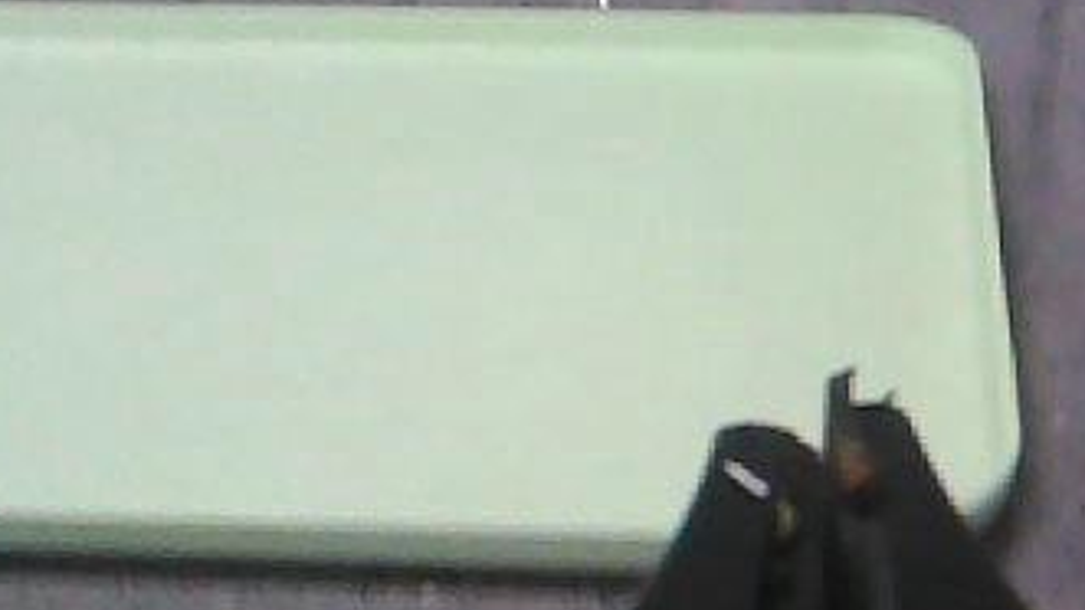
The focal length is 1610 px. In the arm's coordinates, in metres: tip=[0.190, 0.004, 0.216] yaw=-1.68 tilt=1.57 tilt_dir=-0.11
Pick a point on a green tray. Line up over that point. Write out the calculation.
Green tray: at (224, 283)
Spot straight below the gripper: below the image
Offset right in the image: about -0.146 m
Offset up in the image: about 0.249 m
Image right, in the arm's axes = (cos(yaw), sin(yaw)) = (cos(-1.68), sin(-1.68)) = (-0.109, -0.994)
Image up, in the arm's axes = (-sin(yaw), cos(yaw)) = (0.994, -0.109)
Move = offset right * image right + offset up * image up = -0.146 * (-0.109, -0.994) + 0.249 * (0.994, -0.109) = (0.263, 0.118) m
New position = tip + move = (0.190, 0.004) + (0.263, 0.118) = (0.453, 0.122) m
Length of the move = sqrt(0.263^2 + 0.118^2) = 0.288 m
Lined up before moving (within 0.02 m)? 0.288 >= 0.02, so no
